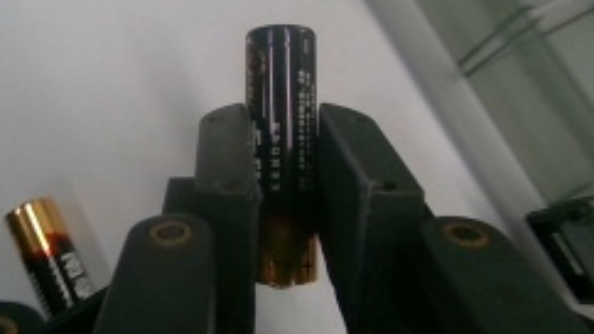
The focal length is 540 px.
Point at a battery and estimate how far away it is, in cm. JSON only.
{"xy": [35, 224], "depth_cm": 14.4}
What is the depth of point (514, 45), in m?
0.13
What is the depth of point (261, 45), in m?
0.09
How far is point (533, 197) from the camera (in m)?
0.16
